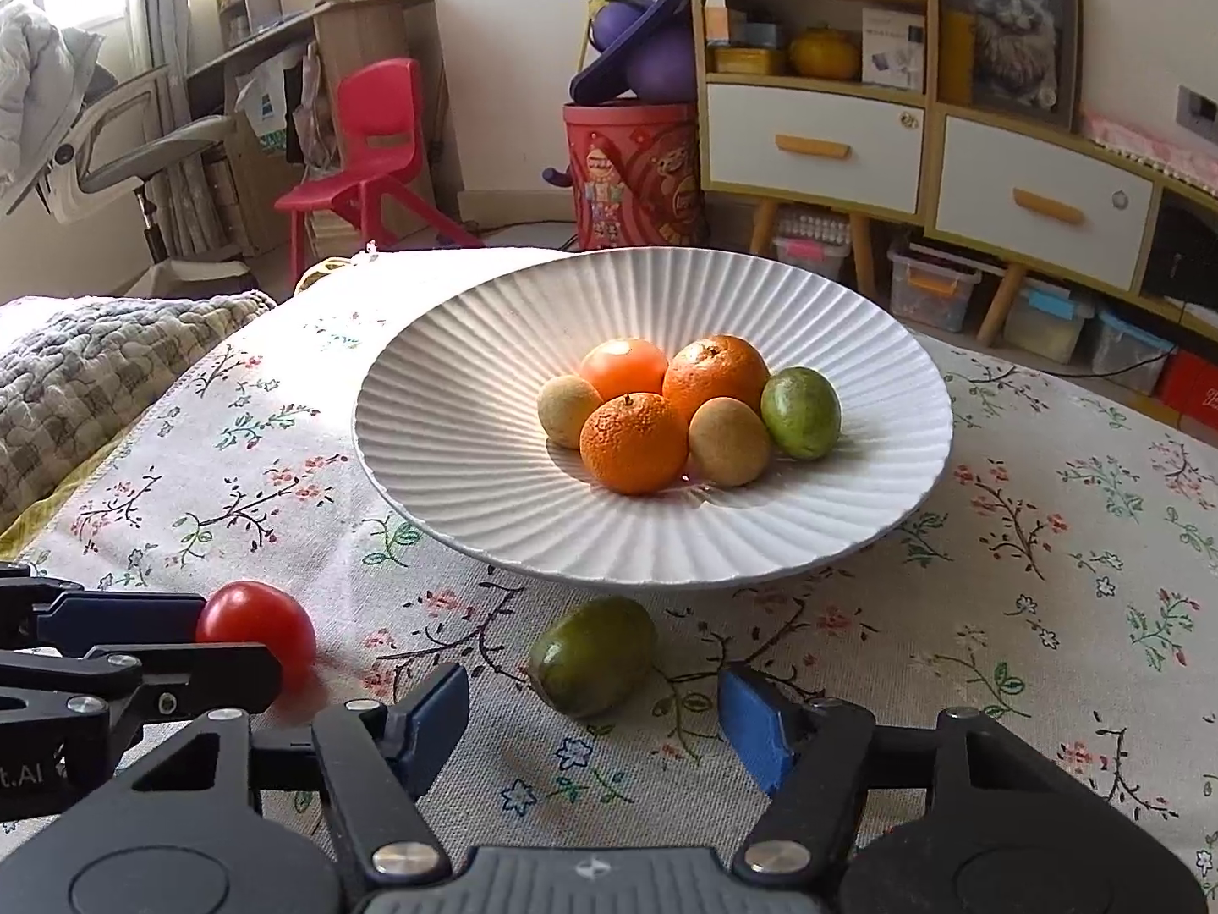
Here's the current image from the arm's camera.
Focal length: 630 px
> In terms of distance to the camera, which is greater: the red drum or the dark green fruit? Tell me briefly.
The red drum, it's more distant.
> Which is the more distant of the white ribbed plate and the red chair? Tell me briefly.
The red chair sits farther back.
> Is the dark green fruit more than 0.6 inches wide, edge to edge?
yes
